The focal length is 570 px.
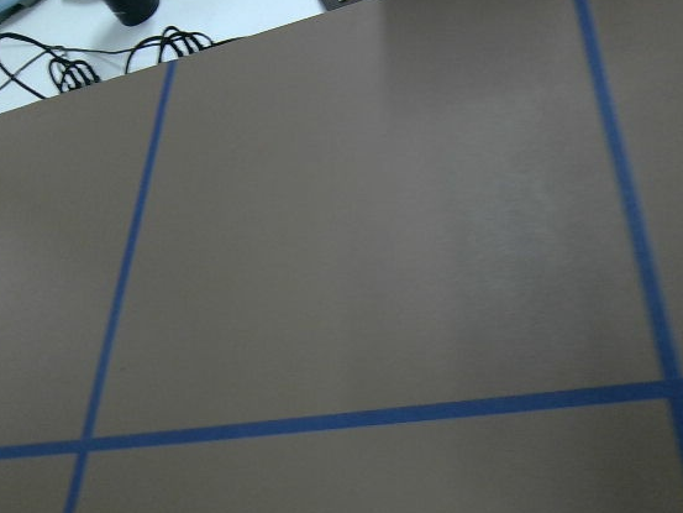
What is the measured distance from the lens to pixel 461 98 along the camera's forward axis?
45.8 cm

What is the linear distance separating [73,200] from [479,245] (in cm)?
40.0

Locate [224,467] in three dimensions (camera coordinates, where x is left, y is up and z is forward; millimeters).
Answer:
(79, -142, 384)

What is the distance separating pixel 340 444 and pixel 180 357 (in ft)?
0.485

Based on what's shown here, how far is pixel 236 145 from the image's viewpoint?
523 mm

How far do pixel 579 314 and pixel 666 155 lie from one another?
12.8 cm

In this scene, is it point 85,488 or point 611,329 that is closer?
point 611,329

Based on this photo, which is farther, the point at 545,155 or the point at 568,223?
the point at 545,155

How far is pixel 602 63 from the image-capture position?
426 millimetres

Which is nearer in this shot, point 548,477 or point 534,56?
point 548,477

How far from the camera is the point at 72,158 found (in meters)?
0.597

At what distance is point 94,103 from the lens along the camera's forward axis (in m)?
0.629

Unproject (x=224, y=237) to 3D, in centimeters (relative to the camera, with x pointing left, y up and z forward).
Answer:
(9.7, 1.5, 47.7)

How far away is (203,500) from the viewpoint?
0.379m

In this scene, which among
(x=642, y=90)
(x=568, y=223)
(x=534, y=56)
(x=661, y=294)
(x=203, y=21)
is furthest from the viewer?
(x=203, y=21)

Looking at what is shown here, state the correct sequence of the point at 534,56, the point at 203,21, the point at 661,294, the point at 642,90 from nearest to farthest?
1. the point at 661,294
2. the point at 642,90
3. the point at 534,56
4. the point at 203,21

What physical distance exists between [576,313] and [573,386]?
4.6cm

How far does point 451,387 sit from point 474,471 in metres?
0.051

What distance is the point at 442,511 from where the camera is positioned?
0.326 m

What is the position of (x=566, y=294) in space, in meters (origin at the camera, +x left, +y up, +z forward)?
(-0.143, -0.024, 0.357)

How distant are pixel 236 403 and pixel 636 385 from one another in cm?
25.8

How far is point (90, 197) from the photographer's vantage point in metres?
0.559

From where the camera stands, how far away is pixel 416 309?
388 millimetres
